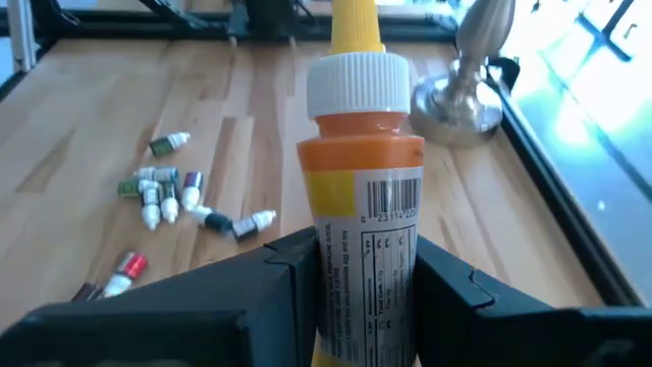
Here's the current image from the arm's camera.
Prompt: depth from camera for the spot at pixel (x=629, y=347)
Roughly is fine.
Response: 4 centimetres

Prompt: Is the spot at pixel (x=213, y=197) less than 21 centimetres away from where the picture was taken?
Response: no

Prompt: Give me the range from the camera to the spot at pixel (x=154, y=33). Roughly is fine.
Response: 59 centimetres

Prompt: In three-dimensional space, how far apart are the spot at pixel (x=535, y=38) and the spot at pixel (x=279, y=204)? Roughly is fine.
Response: 290 centimetres

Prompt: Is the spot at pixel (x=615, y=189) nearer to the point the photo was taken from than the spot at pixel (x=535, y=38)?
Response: yes

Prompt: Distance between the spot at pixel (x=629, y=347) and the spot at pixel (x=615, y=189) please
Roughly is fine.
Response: 200 centimetres

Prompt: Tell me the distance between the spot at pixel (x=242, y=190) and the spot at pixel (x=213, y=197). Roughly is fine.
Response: 3 centimetres

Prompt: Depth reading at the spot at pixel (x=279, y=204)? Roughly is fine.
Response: 38 centimetres

